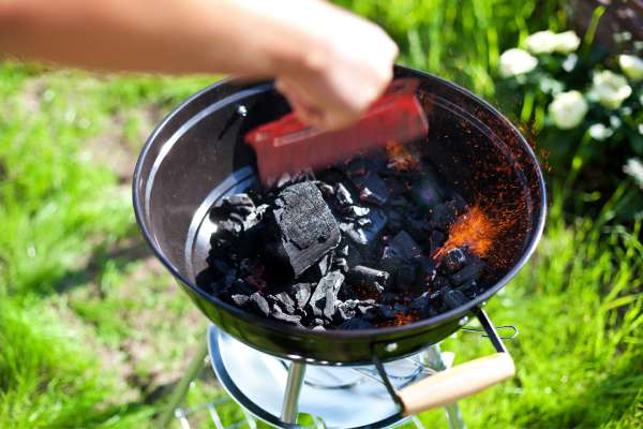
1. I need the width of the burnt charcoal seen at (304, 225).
Around 0.058 m
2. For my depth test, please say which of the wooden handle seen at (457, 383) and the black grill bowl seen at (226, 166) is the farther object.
The black grill bowl
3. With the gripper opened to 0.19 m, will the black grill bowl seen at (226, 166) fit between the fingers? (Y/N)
N
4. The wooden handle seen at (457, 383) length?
Around 0.102 m
